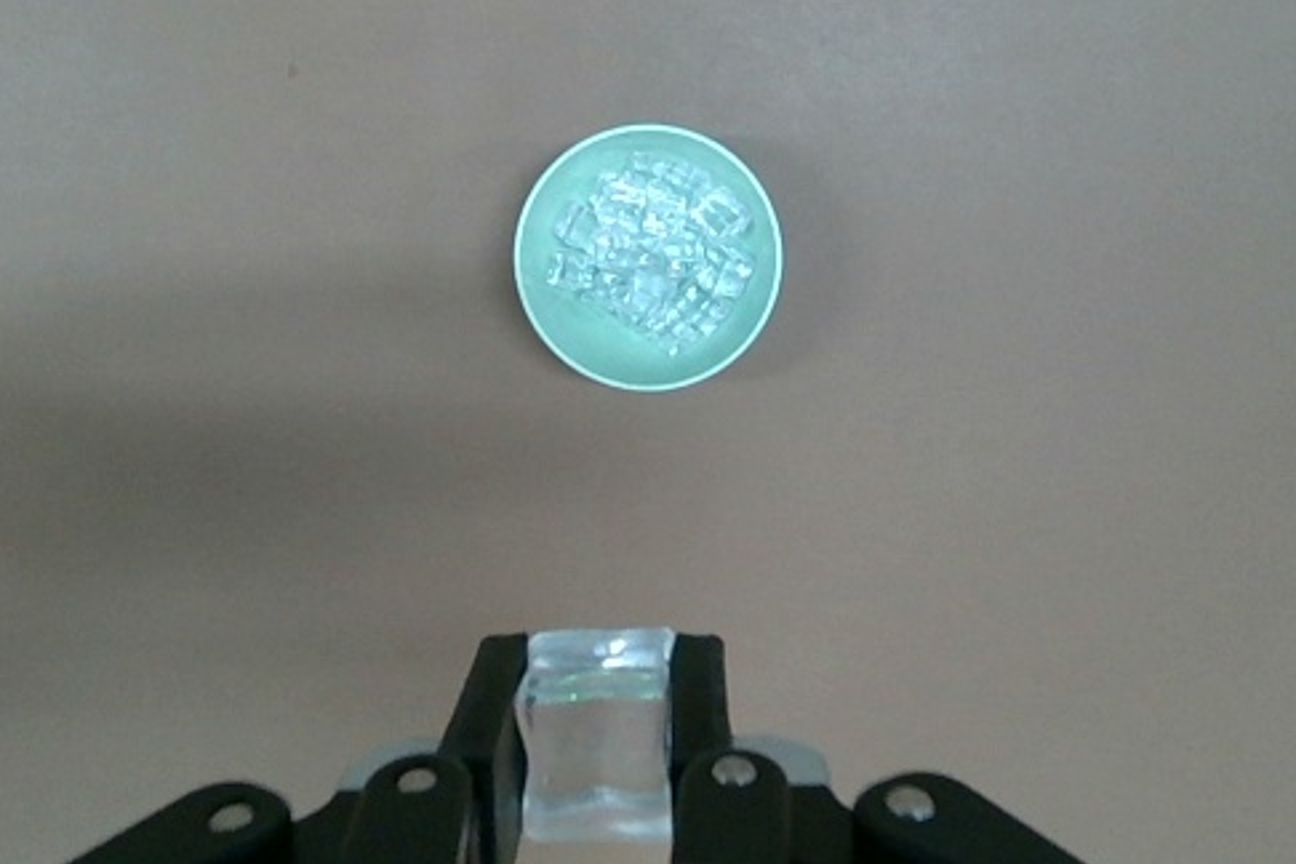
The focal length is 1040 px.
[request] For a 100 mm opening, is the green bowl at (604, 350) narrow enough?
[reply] no
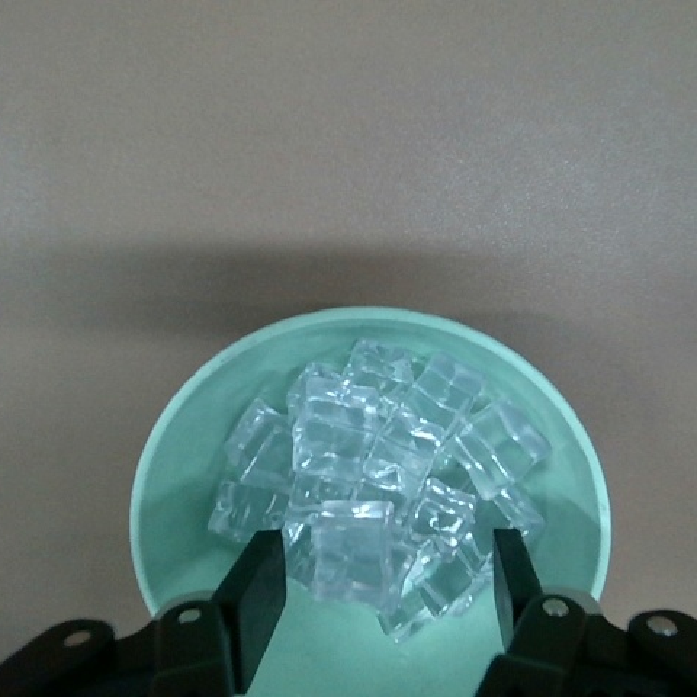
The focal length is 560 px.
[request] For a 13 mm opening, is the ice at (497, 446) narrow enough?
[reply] no
